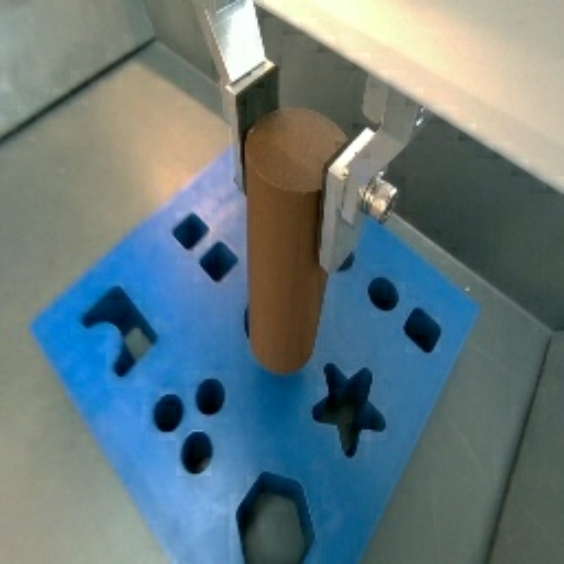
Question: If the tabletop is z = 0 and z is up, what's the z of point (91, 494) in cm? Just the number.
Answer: 0.0

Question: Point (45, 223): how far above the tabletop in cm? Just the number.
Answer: 0.0

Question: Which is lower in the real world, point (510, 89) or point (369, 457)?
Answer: point (369, 457)

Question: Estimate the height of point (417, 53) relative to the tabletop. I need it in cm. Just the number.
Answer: 22.7

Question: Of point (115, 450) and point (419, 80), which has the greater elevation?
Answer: point (419, 80)

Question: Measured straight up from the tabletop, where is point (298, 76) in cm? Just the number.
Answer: 4.8

